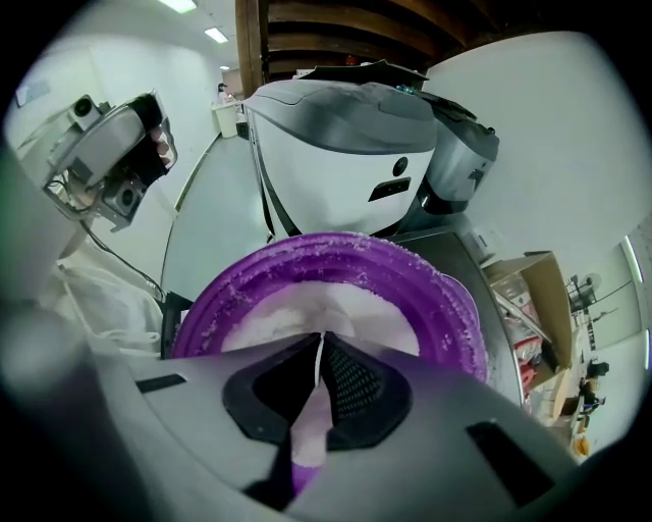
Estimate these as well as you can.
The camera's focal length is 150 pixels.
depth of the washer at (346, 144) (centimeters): 24.4
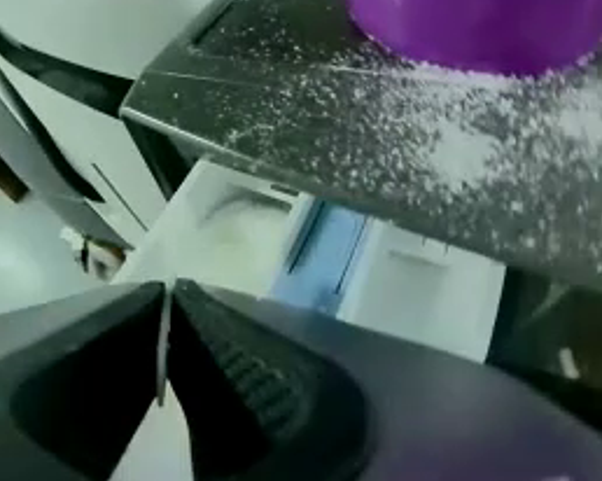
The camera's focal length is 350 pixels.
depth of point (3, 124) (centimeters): 45.2
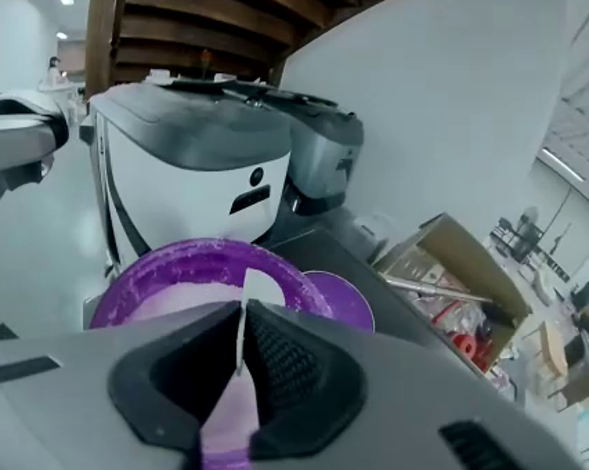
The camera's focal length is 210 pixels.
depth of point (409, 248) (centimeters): 71.3
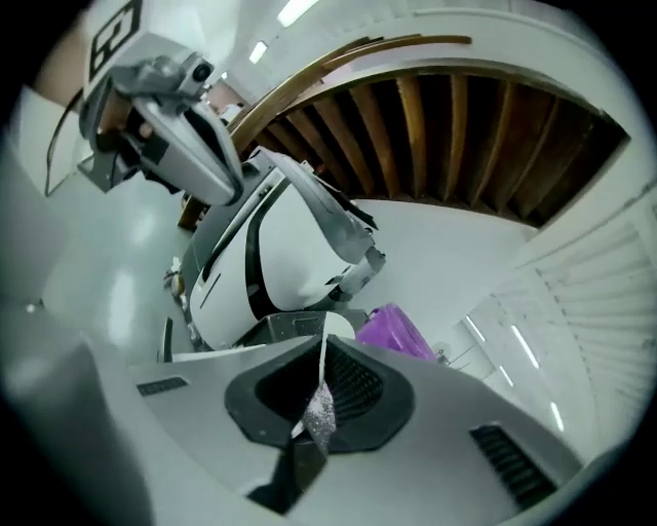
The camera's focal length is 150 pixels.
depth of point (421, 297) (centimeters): 140.6
